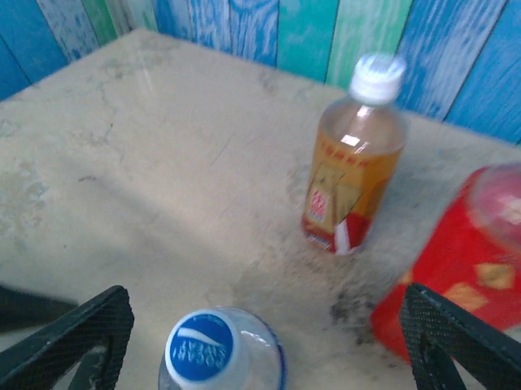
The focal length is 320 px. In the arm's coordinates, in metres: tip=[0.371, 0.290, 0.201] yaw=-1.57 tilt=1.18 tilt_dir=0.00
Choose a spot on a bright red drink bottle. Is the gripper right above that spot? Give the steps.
Bright red drink bottle: at (457, 267)
Where the gripper would land: below the image
Offset right in the image ≈ 0.097 m
Offset up in the image ≈ 0.039 m
Image right, in the arm's axes = (cos(yaw), sin(yaw)) = (cos(-1.57), sin(-1.57)) = (0.001, -1.000)
Image up, in the arm's axes = (-sin(yaw), cos(yaw)) = (1.000, 0.001)
Move = offset right × image right + offset up × image up = 0.097 × (0.001, -1.000) + 0.039 × (1.000, 0.001) = (0.039, -0.097) m
Target = tip + move = (0.371, 0.290) + (0.039, -0.097) = (0.410, 0.193) m
Length of the move = √(0.039² + (-0.097)²) = 0.105 m
Lined up (within 0.02 m)? 0.105 ≥ 0.02, so no
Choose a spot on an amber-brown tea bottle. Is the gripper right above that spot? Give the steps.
Amber-brown tea bottle: at (349, 171)
Where the gripper would land: below the image
Offset right in the image ≈ 0.060 m
Offset up in the image ≈ 0.124 m
Image right, in the arm's axes = (cos(yaw), sin(yaw)) = (cos(-1.57), sin(-1.57)) = (0.001, -1.000)
Image up, in the arm's axes = (-sin(yaw), cos(yaw)) = (1.000, 0.001)
Move = offset right × image right + offset up × image up = 0.060 × (0.001, -1.000) + 0.124 × (1.000, 0.001) = (0.124, -0.060) m
Target = tip + move = (0.371, 0.290) + (0.124, -0.060) = (0.495, 0.230) m
Length of the move = √(0.124² + (-0.060)²) = 0.138 m
Lined up (within 0.02 m)? 0.138 ≥ 0.02, so no
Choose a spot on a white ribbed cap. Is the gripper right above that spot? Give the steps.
White ribbed cap: at (375, 76)
Where the gripper would land: below the image
Offset right in the image ≈ 0.068 m
Offset up in the image ≈ 0.142 m
Image right, in the arm's axes = (cos(yaw), sin(yaw)) = (cos(-1.57), sin(-1.57)) = (0.001, -1.000)
Image up, in the arm's axes = (-sin(yaw), cos(yaw)) = (1.000, 0.001)
Move = offset right × image right + offset up × image up = 0.068 × (0.001, -1.000) + 0.142 × (1.000, 0.001) = (0.142, -0.068) m
Target = tip + move = (0.371, 0.290) + (0.142, -0.068) = (0.513, 0.222) m
Length of the move = √(0.142² + (-0.068)²) = 0.157 m
Lined up (within 0.02 m)? 0.157 ≥ 0.02, so no
